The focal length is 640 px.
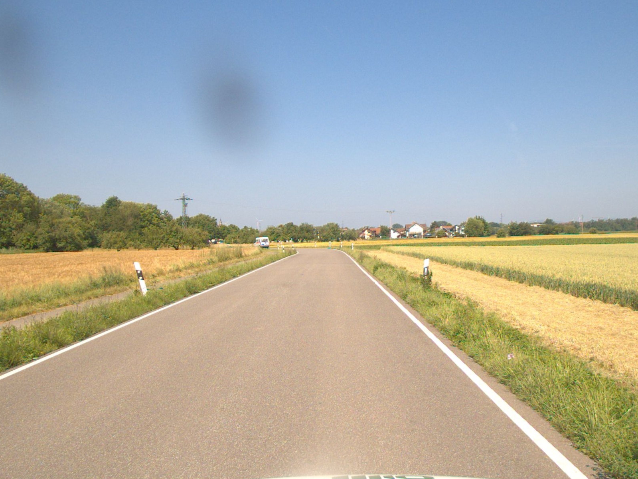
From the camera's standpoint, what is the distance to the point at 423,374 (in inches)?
290

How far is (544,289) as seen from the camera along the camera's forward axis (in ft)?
78.5

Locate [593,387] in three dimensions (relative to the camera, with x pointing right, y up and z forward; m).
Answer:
(2.45, -1.26, 5.64)

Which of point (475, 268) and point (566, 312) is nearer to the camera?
point (566, 312)

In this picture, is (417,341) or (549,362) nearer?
(549,362)

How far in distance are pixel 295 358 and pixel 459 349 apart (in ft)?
8.04

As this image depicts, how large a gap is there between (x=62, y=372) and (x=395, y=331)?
16.7 ft

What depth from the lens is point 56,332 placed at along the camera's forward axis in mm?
10363

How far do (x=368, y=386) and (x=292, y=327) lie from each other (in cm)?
445

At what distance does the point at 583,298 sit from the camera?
66.3 ft

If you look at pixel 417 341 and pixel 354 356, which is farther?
pixel 417 341

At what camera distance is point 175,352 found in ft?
29.7

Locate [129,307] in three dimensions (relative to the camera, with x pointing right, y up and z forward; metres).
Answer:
(-4.09, -1.41, 14.13)

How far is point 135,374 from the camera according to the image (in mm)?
7658

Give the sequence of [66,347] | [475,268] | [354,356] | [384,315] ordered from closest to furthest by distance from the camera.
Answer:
[354,356], [66,347], [384,315], [475,268]

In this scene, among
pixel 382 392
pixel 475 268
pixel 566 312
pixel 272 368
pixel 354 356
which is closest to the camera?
pixel 382 392

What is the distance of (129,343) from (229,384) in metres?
3.83

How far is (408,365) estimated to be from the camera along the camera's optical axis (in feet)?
25.8

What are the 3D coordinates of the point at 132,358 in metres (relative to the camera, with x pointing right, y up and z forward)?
(-2.52, -1.54, 8.85)

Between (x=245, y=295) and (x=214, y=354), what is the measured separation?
9.61m

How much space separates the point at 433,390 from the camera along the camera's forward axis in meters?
6.54

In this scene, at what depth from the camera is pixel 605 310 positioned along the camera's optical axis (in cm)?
1721

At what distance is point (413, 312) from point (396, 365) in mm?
5690
